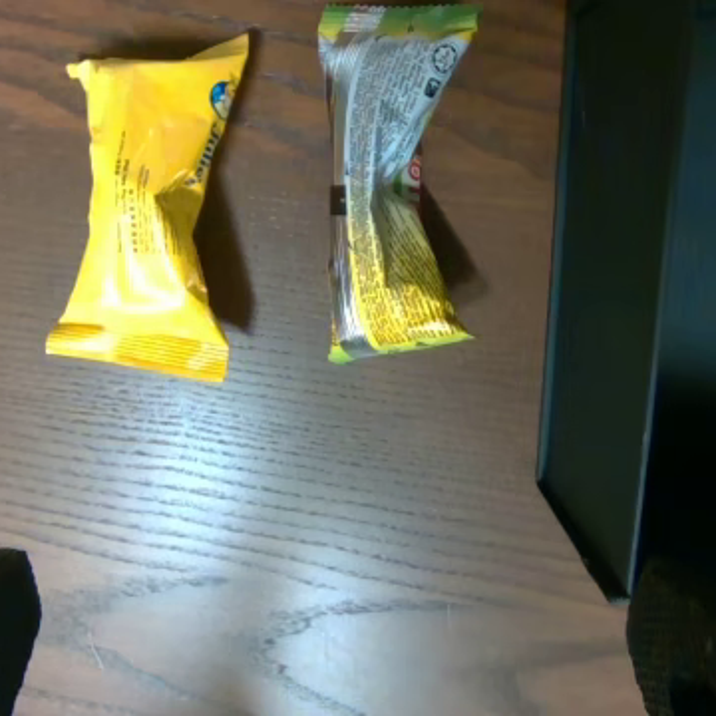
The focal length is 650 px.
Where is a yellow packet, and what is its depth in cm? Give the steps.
Location: (136, 321)
Opposite edges: (136, 366), (155, 62)
Size in pixels = √((155 - 136)² + (366 - 62)²) = 305 px
True size ≈ 10.1 cm
Depth = focal length × true size / size in pixels = 650 × 10.1 / 305 = 21.5 cm
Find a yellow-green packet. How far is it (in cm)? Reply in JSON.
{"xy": [392, 48], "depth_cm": 20.0}
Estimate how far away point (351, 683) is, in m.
0.29
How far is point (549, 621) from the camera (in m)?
0.28
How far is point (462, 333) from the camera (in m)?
0.22
